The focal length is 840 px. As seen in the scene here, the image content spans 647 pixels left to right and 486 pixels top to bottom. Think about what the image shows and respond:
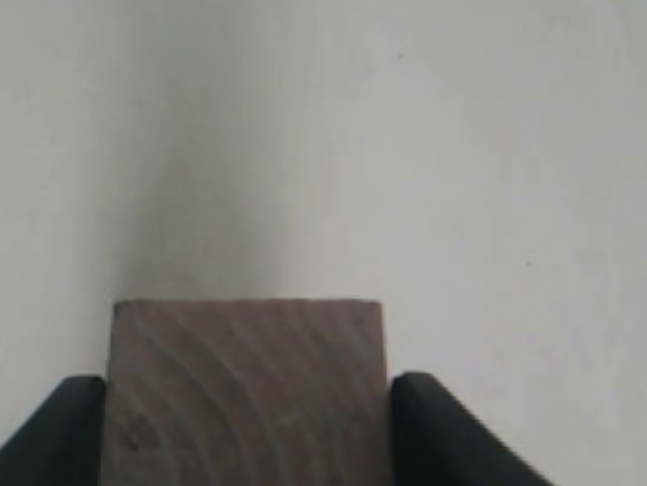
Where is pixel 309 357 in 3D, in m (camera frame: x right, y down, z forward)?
(-0.002, 0.015, 0.114)

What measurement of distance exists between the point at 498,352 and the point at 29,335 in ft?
0.677

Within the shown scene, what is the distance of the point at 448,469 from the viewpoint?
9.4cm

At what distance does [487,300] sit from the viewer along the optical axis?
398mm

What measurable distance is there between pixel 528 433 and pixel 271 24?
9.21 inches

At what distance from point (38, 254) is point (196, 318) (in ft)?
0.897

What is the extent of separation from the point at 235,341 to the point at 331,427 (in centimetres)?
1.7

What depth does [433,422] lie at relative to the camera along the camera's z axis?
0.339 ft

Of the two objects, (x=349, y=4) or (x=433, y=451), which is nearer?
(x=433, y=451)

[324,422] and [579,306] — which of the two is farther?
[579,306]

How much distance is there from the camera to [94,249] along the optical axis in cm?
37.0

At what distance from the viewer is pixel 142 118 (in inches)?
15.74

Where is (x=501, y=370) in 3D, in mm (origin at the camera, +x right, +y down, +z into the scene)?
(78, 56, 386)

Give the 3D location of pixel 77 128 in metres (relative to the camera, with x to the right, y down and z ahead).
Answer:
(-0.118, -0.055, 0.391)

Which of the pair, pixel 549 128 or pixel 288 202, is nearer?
pixel 288 202

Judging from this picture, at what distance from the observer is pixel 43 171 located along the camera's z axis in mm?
380

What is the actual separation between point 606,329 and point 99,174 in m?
0.244

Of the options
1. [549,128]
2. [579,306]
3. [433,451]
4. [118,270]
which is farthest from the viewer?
[549,128]

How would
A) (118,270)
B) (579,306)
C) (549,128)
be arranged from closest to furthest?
(118,270) < (579,306) < (549,128)

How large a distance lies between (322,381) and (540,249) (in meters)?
0.318

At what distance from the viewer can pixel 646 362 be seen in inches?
15.79

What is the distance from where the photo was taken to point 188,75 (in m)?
0.414

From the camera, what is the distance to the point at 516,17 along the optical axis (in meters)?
0.466
